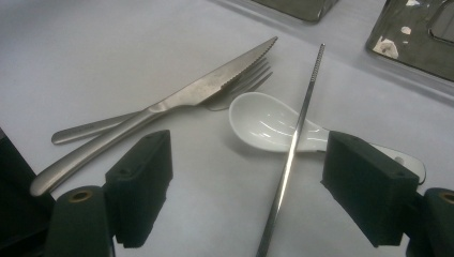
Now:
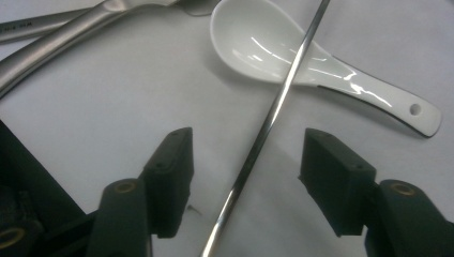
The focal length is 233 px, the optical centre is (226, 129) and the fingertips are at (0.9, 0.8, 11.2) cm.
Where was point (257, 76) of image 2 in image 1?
[268, 148]
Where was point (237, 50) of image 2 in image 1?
[250, 131]
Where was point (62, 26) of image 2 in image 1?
[116, 126]
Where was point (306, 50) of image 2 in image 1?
[302, 125]
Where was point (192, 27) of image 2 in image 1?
[212, 118]
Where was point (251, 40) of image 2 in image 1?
[259, 122]
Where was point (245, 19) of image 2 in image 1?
[254, 109]
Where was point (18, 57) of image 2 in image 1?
[81, 150]
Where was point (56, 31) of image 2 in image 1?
[111, 130]
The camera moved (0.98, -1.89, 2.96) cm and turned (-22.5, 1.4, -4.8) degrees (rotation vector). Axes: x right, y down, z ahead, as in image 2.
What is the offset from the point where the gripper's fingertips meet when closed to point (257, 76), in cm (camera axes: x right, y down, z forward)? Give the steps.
Same point in image 1: (268, 148)
Lens distortion: small
Without the rotation = (268, 148) rotated by (22.5, -1.4, 4.8) degrees = (266, 58)
Disparity in y = 58 - 76 = -18 px
Pixels from centre = 58 - 129 = -71 px
Depth = (focal length * move down - pixels from centre * move ahead) / disparity = (233 * (-1.89) - (-71) * 2.96) / (-18) = (-440.37 - (-210.16)) / (-18) = -230.21 / (-18) = 12.8 cm
Right of the camera = (x - centre x) * depth / focal length = (257 - 226) * 12.8 / 233 = 1.7 cm
Down from the camera = (y - centre y) * depth / focal length = (76 - 129) * 12.8 / 233 = -2.9 cm
From the fingertips = (right, down, depth) - fingertips = (1.7, -2.9, 12.8) - (0.9, 0.8, 11.2) = (0.8, -3.7, 1.6) cm
If I closed now, would that point be between the fingertips? no
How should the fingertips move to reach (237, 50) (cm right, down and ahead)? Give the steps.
Same point in image 1: (250, 131)
Lens distortion: small
Without the rotation = (250, 131) rotated by (22.5, -1.4, 4.8) degrees = (250, 37)
Disparity in x = 250 - 237 = 13 px
Pixels from centre = 250 - 226 = 24 px
Depth = (focal length * move right - pixels from centre * move ahead) / disparity = (233 * 0.98 - 24 * 2.96) / 13 = (228.34 - 71.04) / 13 = 157.3 / 13 = 12.1 cm
Right of the camera = (x - centre x) * depth / focal length = (237 - 226) * 12.1 / 233 = 0.6 cm
Down from the camera = (y - centre y) * depth / focal length = (50 - 129) * 12.1 / 233 = -4.1 cm
From the fingertips = (right, down, depth) - fingertips = (0.6, -4.1, 12.1) - (0.9, 0.8, 11.2) = (-0.3, -4.9, 0.9) cm
If I closed now, would that point be between the fingertips? no
